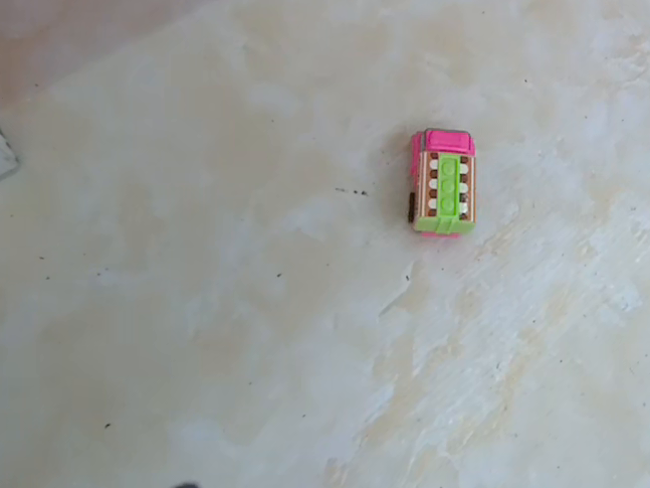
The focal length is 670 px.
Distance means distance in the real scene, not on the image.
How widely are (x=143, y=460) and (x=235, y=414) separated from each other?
0.034m

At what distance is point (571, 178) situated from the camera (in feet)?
1.031

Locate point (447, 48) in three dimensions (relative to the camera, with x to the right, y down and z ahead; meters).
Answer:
(0.061, -0.093, 0.338)

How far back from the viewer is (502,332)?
30.0 centimetres

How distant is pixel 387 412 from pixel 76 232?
146mm

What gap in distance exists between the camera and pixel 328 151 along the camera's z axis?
329 mm

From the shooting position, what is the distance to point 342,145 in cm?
32.9

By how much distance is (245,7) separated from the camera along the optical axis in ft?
1.154

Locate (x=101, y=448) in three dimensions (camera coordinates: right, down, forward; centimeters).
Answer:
(-7.6, 6.8, 30.6)

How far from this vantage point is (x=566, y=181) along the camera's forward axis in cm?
31.4

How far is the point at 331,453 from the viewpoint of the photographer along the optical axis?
0.296 m

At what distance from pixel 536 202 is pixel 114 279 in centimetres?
18.1

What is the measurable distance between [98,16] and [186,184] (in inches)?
3.62

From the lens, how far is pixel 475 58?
0.335 metres

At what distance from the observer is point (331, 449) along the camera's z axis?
29.7 cm

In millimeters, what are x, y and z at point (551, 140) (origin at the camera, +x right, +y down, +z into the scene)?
(110, -47, 320)

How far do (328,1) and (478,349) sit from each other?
179mm

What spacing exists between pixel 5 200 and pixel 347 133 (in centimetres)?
13.8
